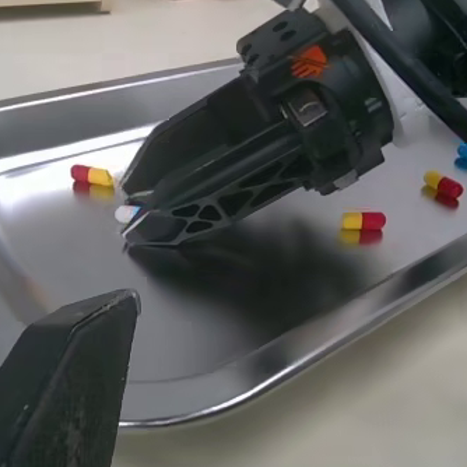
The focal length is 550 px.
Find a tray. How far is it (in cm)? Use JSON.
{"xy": [31, 255], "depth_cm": 19.4}
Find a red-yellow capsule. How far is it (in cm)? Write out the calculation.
Position in the image: (354, 220)
Edges: (341, 220), (385, 220)
Size in pixels = 385 - 341 = 44 px
True size: about 1.7 cm
Distance from the camera = focal length * true size / size in pixels = 550 * 1.7 / 44 = 21.2 cm
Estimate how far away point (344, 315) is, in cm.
14.2
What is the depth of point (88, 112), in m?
0.273
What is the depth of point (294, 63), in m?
0.171
